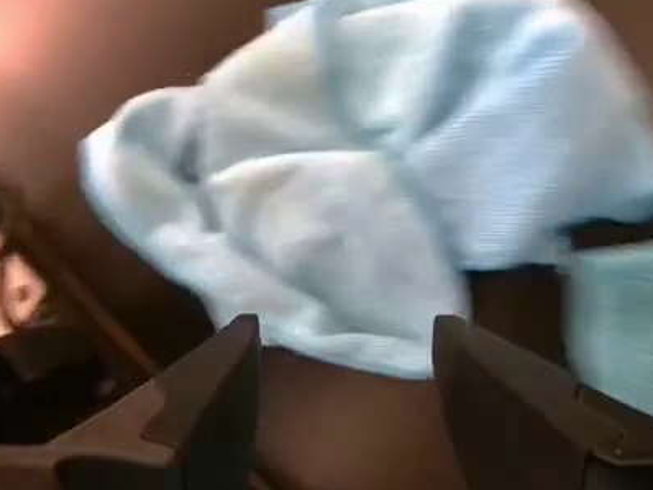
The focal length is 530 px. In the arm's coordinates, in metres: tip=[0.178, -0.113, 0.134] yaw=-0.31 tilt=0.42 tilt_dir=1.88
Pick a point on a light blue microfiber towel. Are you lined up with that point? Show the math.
Light blue microfiber towel: at (381, 158)
Spot straight below the gripper: (396, 286)
Error right in the image ≈ -0.004 m
Error up in the image ≈ 0.053 m
Image right, in the arm's axes = (cos(yaw), sin(yaw)) = (cos(-0.31), sin(-0.31)) = (0.952, -0.305)
Image up, in the arm's axes = (-sin(yaw), cos(yaw)) = (0.305, 0.952)
Move = error right * image right + error up * image up = -0.004 * (0.952, -0.305) + 0.053 * (0.305, 0.952) = (0.012, 0.052) m
Target = tip + move = (0.178, -0.113) + (0.012, 0.052) = (0.190, -0.061) m
Distance to move = sqrt(0.012^2 + 0.052^2) = 0.053 m
Lined up (within 0.02 m)? 0.053 >= 0.02, so no
